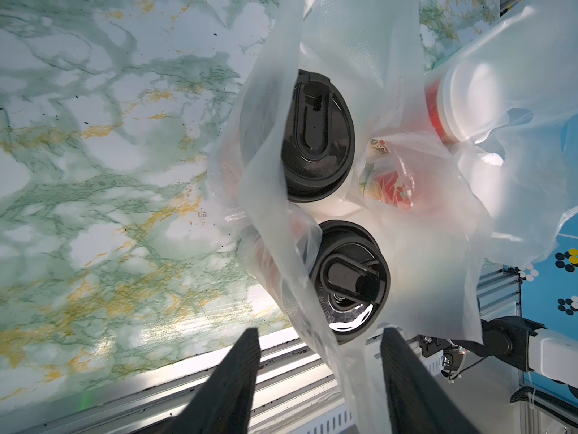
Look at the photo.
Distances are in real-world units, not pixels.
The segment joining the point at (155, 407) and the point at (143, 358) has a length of 5.4 cm.
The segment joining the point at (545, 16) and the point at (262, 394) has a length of 49.9 cm.
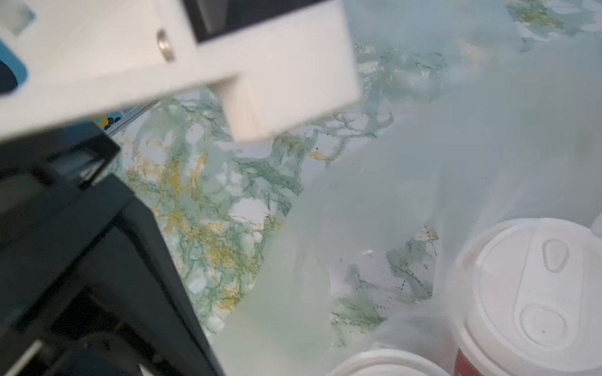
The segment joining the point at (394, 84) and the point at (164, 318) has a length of 49.0 cm.
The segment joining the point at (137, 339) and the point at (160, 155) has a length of 47.0 cm.
